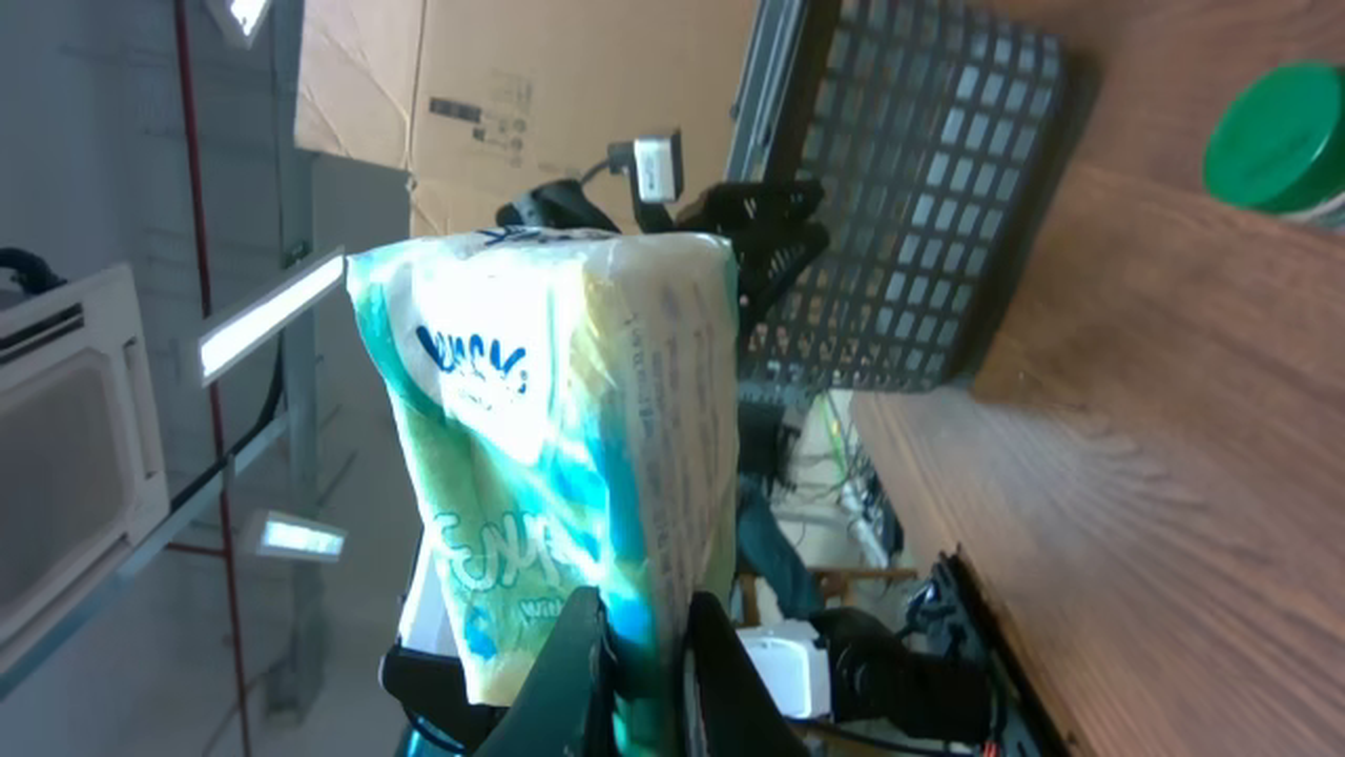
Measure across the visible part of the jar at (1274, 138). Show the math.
Physical span ≈ 6.8 cm
Edge pixels: (1274, 70), (1274, 215)
Span in the image = 215 - 70 = 145 px
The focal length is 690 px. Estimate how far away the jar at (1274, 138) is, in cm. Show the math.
Depth = focal length · physical span / span in the image = 690 · 6.8 / 145 = 32.4 cm
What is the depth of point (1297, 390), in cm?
36.3
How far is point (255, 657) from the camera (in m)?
4.33
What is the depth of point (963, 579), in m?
0.63
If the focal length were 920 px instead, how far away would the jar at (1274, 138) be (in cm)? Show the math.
Depth = focal length · physical span / span in the image = 920 · 6.8 / 145 = 43.1 cm
